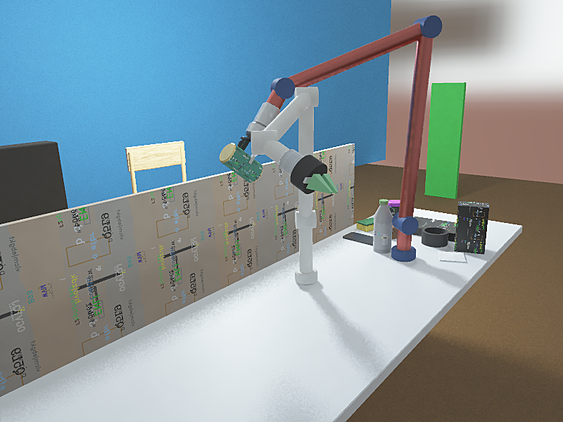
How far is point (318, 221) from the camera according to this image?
211.9cm

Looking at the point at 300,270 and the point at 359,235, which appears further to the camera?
the point at 359,235

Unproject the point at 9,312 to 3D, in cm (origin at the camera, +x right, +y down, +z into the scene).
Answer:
(-66.7, 24.9, 111.7)

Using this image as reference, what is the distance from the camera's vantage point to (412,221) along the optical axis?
148.4 cm

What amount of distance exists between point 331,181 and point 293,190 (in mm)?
997

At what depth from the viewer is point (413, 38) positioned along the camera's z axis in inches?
52.89

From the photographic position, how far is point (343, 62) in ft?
4.421

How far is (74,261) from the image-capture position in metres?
1.226

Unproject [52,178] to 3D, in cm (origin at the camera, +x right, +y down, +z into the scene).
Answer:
(-83.6, -11.7, 166.3)

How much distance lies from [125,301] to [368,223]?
962 mm

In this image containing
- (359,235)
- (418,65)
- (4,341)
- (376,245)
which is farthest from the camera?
(359,235)

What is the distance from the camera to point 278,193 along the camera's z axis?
1.857 m

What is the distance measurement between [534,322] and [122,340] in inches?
84.10

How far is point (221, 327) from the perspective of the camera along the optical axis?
114.4 cm

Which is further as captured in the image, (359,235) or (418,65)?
(359,235)

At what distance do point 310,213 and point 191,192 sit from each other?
0.429 meters

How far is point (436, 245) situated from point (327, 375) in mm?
856

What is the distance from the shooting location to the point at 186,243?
1.519m

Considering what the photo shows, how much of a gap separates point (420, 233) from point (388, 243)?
238 millimetres

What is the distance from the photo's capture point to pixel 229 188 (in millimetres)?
1634

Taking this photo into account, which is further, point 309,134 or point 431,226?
point 431,226

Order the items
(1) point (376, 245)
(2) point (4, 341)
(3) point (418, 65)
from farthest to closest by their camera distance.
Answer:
(1) point (376, 245)
(3) point (418, 65)
(2) point (4, 341)

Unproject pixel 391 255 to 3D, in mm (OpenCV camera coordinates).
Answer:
(374, 152, 1546)
